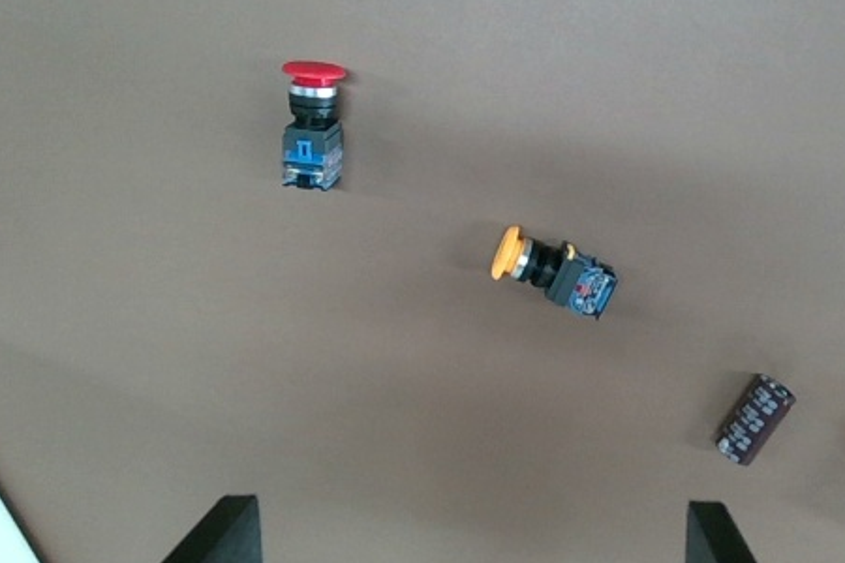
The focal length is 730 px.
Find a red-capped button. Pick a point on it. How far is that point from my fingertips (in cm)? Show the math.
Where the fingertips would meet: at (480, 518), depth: about 16.4 cm
Red-capped button: at (312, 74), depth: about 44.4 cm
Ahead = object depth - fingertip depth = 44.4 - 16.4 = 28.0 cm
Right of the fingertips: about -12.1 cm
Down from the fingertips: about -17.0 cm
Total distance = sqrt(ahead^2 + right^2 + down^2) = sqrt(28.0^2 + (-12.1)^2 + (-17.0)^2) = 34.9 cm
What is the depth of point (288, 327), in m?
0.530
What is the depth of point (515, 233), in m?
0.485
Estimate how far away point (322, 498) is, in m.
0.571
